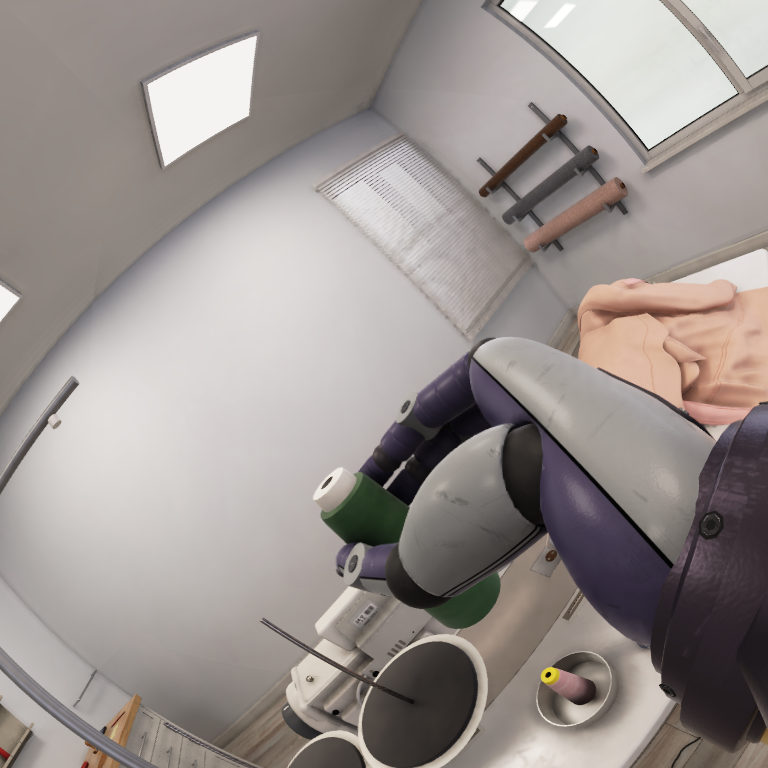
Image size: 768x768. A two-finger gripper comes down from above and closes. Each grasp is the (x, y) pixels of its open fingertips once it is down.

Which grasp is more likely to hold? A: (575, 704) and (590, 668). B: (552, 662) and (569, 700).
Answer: B

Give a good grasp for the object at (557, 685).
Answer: [[551, 698], [573, 665]]

